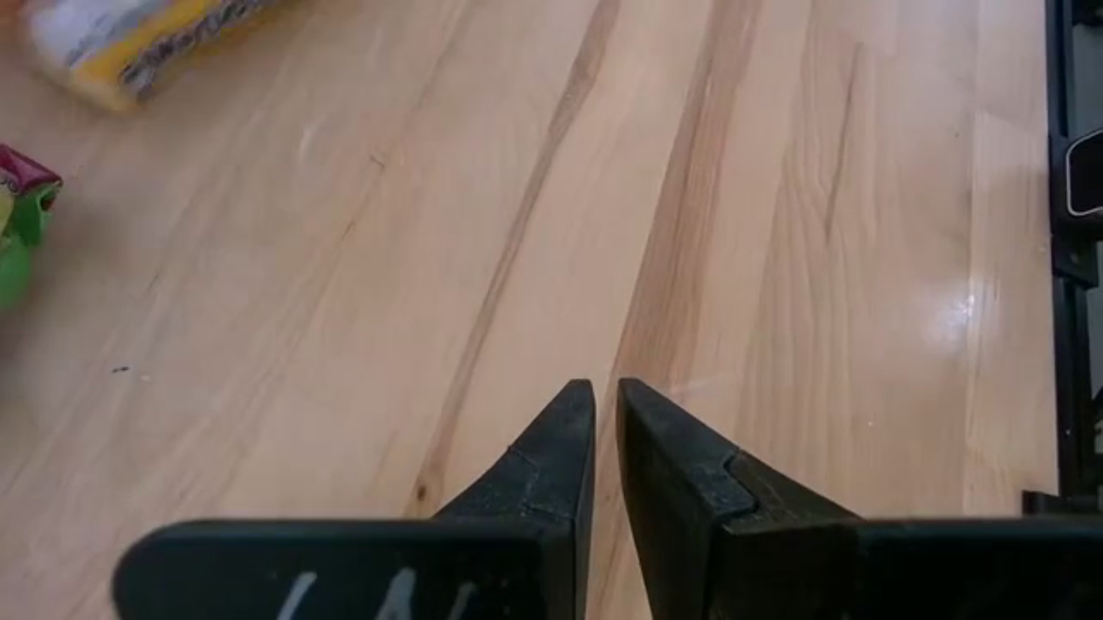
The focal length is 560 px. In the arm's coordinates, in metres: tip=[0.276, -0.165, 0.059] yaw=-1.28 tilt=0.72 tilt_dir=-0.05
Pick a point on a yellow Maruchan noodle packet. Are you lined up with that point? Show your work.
Yellow Maruchan noodle packet: pixel (105, 42)
Going straight down, the gripper lands at: (530, 444)
Gap right in the image ≈ -0.131 m
Gap up in the image ≈ 0.112 m
Image right, in the arm's axes = (cos(yaw), sin(yaw)) = (cos(-1.28), sin(-1.28)) = (0.287, -0.958)
Image up, in the arm's axes = (-sin(yaw), cos(yaw)) = (0.958, 0.287)
Move = gap right × image right + gap up × image up = -0.131 × (0.287, -0.958) + 0.112 × (0.958, 0.287) = (0.070, 0.158) m
Target = tip + move = (0.276, -0.165) + (0.070, 0.158) = (0.346, -0.007) m
Distance to move = √(0.070² + 0.158²) = 0.173 m
Lined up (within 0.02 m)? 0.173 ≥ 0.02, so no
